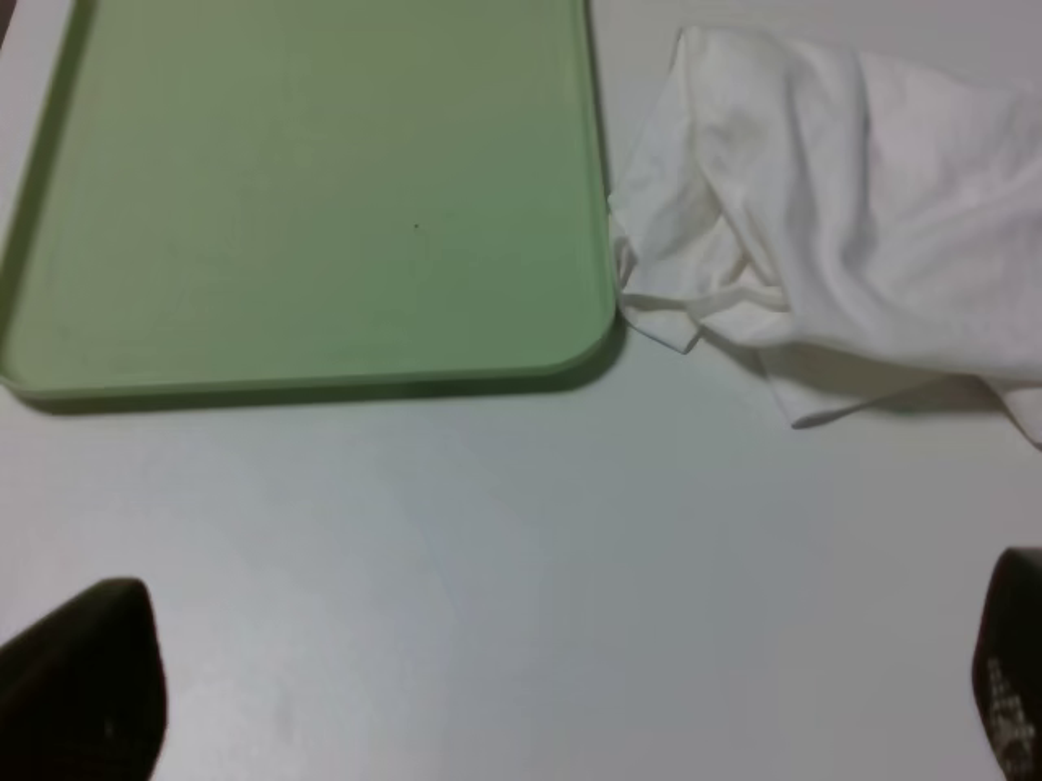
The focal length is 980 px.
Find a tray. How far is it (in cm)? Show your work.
Pixel: (302, 194)
Edges: (20, 200), (603, 200)
Apparent size = 603 − 20 = 583 px
True size ≈ 23.7 cm
Depth = focal length × true size ÷ apparent size = 980 × 23.7 ÷ 583 = 39.8 cm
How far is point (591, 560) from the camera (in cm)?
33.9
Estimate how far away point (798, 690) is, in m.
0.317
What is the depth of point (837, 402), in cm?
36.5
